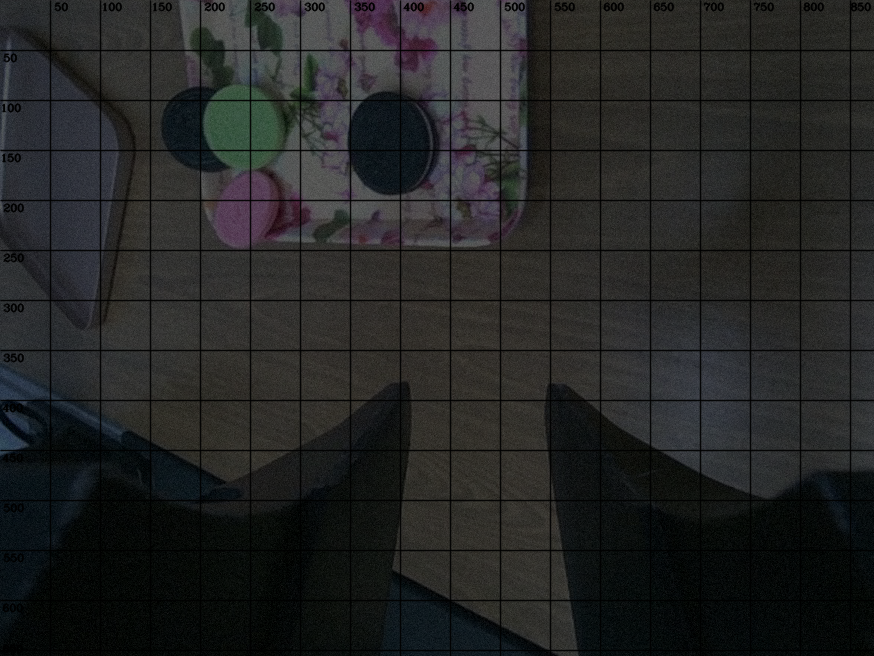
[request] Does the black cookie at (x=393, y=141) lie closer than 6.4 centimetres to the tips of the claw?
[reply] no
